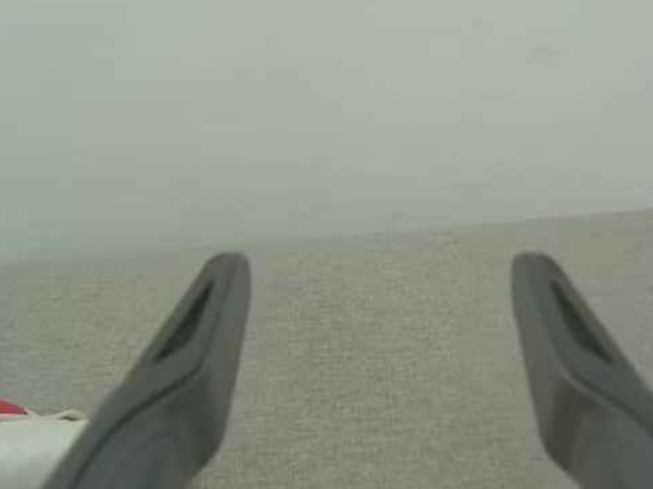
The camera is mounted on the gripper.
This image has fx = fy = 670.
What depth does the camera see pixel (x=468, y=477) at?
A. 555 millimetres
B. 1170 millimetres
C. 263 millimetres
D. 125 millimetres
C.
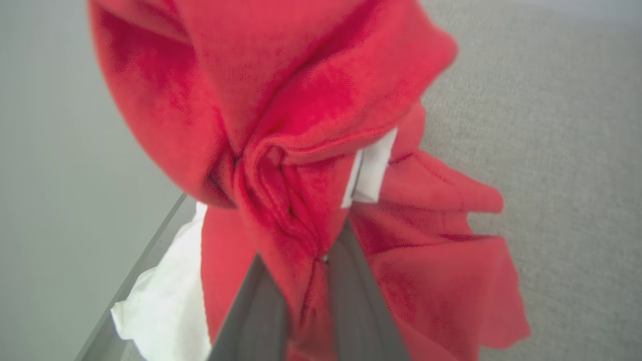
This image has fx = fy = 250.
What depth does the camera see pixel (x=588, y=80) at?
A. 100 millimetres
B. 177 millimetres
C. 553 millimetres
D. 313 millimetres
B.
